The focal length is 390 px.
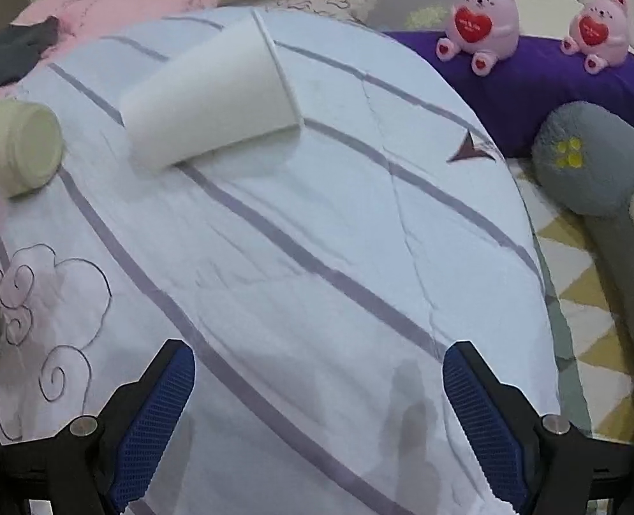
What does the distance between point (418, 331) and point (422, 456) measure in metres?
0.050

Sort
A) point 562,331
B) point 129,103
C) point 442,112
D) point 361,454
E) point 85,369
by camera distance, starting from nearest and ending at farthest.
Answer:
point 361,454, point 85,369, point 129,103, point 442,112, point 562,331

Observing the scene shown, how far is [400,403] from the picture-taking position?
0.139 m

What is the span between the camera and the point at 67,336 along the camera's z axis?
6.51 inches

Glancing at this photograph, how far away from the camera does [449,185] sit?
19.2cm

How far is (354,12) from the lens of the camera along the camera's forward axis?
3.794ft

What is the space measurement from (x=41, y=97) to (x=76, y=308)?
0.890ft

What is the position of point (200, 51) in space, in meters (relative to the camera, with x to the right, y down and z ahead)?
(-0.059, -0.103, 0.172)

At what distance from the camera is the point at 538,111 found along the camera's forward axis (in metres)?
0.524

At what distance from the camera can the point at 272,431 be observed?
0.136 metres

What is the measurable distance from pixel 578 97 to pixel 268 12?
1.609ft

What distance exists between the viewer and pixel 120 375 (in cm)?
15.3

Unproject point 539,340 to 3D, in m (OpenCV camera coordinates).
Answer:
(0.100, 0.038, 0.154)

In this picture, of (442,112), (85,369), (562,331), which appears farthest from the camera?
(562,331)

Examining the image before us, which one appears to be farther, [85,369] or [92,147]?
[92,147]

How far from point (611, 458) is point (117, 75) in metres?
0.394

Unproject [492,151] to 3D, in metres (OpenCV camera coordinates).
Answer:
(0.104, -0.062, 0.209)

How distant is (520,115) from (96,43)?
23.78 inches

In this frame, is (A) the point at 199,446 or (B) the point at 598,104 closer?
(A) the point at 199,446

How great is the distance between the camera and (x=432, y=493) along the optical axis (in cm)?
12.1

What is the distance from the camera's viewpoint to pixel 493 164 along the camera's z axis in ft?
0.661

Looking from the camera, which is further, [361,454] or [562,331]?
[562,331]

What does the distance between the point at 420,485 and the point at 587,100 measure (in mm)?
631
